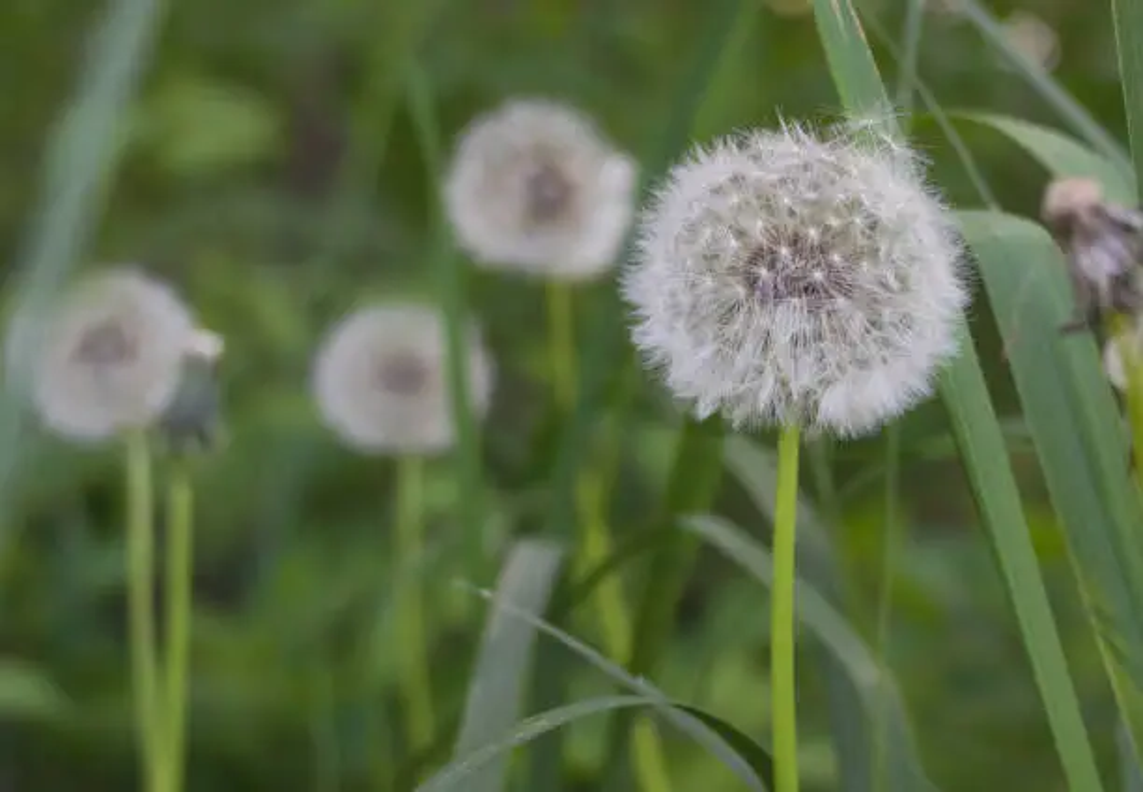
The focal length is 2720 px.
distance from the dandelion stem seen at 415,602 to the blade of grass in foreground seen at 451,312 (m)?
My estimate is 0.095 m.
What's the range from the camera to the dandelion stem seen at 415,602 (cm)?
I'd say 65.6 cm.
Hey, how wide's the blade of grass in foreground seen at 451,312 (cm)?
It measures about 0.5 cm.
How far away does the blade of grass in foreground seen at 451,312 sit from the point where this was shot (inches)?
Around 23.2 in.
